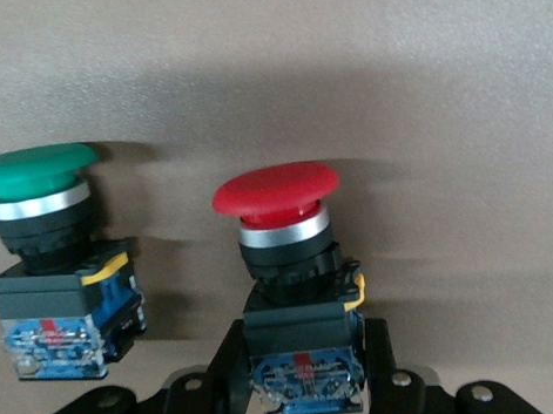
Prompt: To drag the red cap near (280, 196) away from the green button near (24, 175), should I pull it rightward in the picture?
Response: yes

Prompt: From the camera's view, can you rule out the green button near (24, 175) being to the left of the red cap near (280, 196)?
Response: no

